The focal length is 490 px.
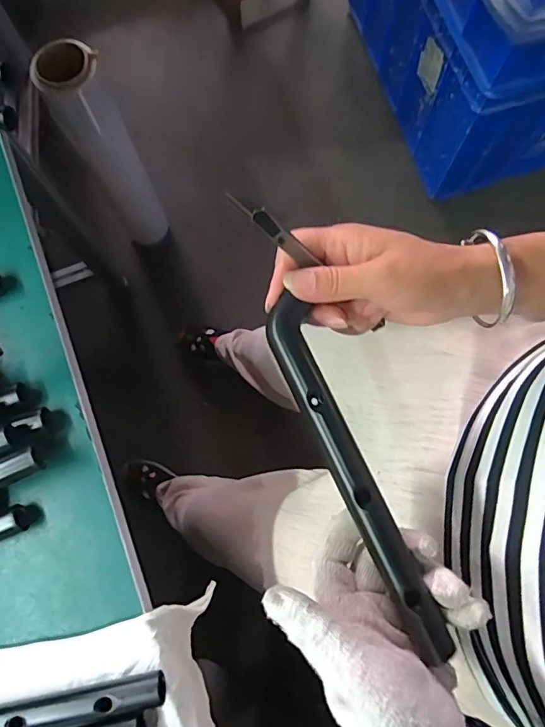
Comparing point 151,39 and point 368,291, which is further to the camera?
point 151,39

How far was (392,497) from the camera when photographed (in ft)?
1.427

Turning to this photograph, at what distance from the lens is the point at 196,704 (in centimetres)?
39.9

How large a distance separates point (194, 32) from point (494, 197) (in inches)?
37.65

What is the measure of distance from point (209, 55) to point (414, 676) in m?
1.530

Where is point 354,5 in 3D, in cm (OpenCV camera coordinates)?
(23.4, -102.4, 140.5)

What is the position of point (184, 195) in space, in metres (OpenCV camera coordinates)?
(-0.236, -0.450, 1.314)

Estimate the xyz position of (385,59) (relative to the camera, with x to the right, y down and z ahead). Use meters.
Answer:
(0.304, -0.818, 1.318)

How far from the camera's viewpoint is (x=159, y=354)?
1141mm

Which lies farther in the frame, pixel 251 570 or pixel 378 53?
pixel 378 53

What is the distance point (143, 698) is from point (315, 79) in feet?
5.051

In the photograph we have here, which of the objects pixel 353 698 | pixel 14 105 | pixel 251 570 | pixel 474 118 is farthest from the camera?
pixel 14 105

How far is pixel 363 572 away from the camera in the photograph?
318mm

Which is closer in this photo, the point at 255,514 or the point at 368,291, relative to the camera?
the point at 368,291

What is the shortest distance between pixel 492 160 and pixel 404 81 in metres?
0.304

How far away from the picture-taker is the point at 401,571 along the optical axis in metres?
0.286

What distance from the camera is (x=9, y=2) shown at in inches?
58.17

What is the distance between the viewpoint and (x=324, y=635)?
0.265m

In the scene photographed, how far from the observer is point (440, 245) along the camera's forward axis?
30.3 cm

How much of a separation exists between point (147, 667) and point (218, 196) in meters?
1.186

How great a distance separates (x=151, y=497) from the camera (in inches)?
42.81

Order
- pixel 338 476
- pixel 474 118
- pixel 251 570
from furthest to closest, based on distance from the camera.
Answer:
pixel 474 118 → pixel 251 570 → pixel 338 476

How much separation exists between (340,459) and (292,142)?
4.160 feet
